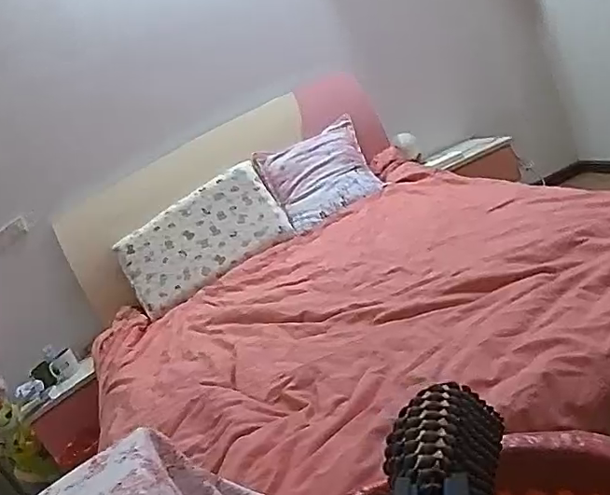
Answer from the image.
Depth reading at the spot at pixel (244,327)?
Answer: ~1.61 m
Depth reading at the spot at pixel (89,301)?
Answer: ~2.37 m
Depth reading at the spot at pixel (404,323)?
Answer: ~1.12 m
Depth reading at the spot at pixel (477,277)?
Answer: ~1.14 m
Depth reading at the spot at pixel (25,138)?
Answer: ~2.32 m
